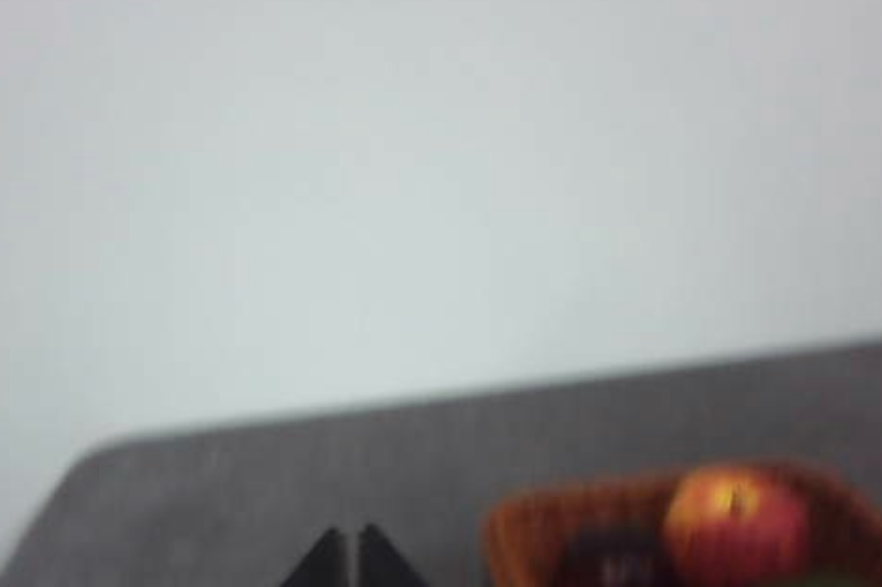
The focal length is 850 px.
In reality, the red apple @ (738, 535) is 0.069 m wide.
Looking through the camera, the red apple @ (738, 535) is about 0.410 m away.
